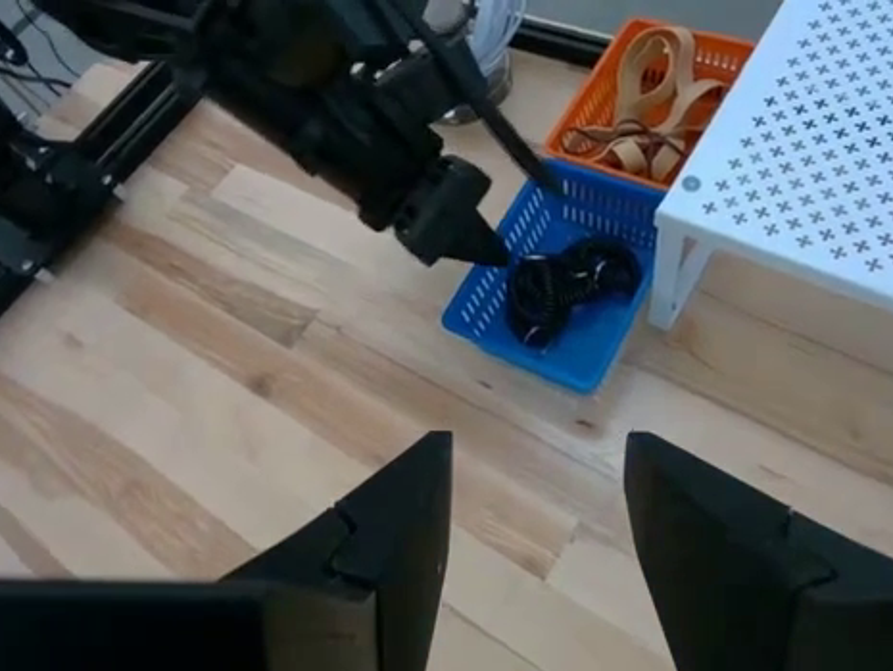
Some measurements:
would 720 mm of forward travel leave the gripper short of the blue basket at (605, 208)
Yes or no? No
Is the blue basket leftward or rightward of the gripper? Right
